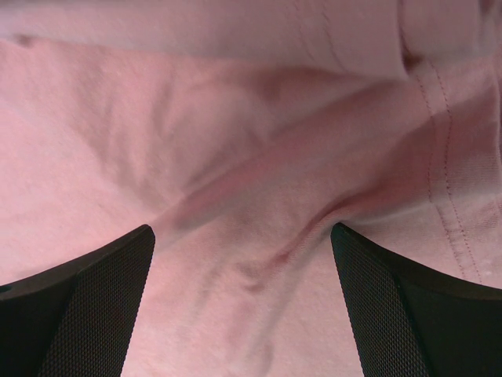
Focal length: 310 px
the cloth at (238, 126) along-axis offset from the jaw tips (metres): 0.029
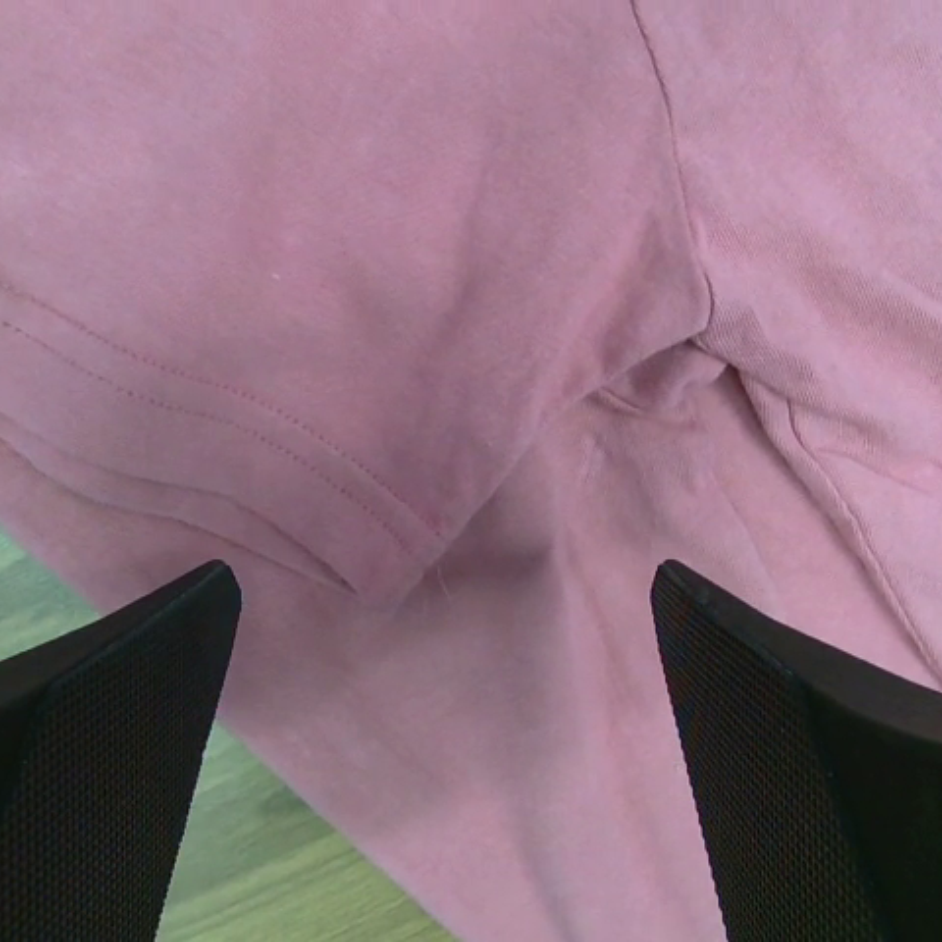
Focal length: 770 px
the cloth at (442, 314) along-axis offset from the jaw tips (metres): 0.048
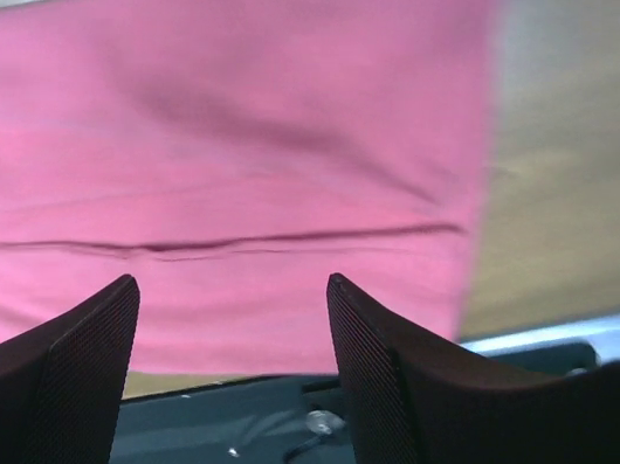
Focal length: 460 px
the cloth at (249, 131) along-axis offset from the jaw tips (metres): 0.112
